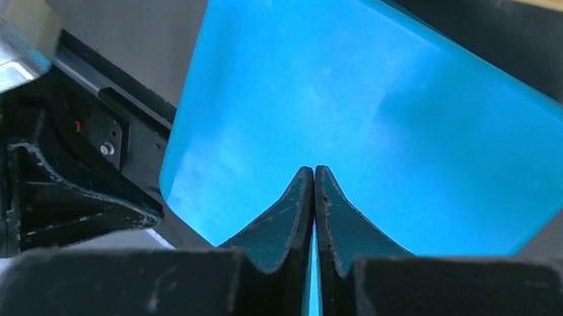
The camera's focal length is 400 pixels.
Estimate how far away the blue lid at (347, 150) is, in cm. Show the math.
Actual span ≈ 18.3 cm
Edges: (192, 59), (517, 250)
Span in the image = sqrt((517 - 192)^2 + (250 - 59)^2) = 377 px
Distance from the camera = focal length * actual span / span in the image = 400 * 18.3 / 377 = 19.4 cm
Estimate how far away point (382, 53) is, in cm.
16.5
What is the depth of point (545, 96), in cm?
14.7
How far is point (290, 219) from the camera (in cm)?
9.2
